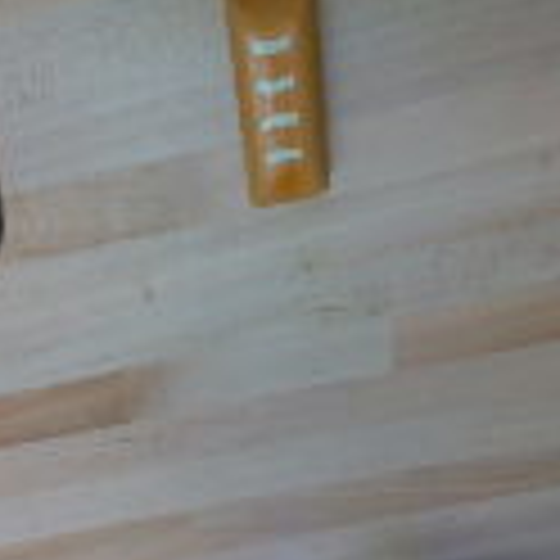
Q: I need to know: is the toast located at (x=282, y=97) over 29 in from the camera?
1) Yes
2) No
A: 2)
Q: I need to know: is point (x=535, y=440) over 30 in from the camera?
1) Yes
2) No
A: 2)
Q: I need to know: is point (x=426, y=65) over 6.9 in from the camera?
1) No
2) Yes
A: 2)
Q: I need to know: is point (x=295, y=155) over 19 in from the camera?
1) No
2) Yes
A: 1)
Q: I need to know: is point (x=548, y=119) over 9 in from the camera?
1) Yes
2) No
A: 1)
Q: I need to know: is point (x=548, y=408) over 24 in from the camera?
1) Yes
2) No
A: 2)
